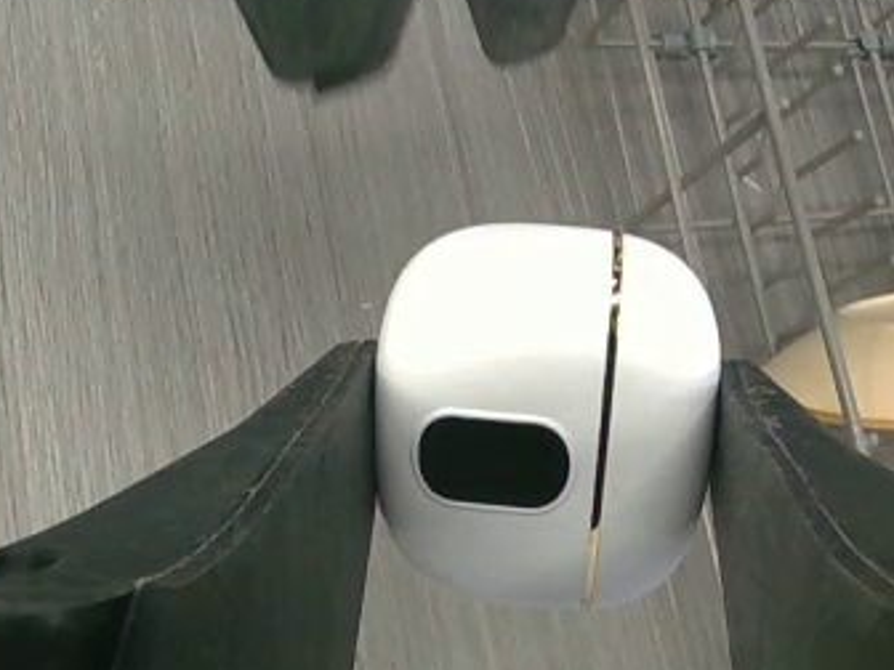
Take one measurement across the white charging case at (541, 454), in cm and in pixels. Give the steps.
Actual size ≈ 4.9 cm
Edges: (531, 601), (558, 227)
Size in pixels = √((558 − 531)² + (601 − 227)²) = 375 px
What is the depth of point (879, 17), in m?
0.57
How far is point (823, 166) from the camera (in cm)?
53.7
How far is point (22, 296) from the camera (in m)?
0.39
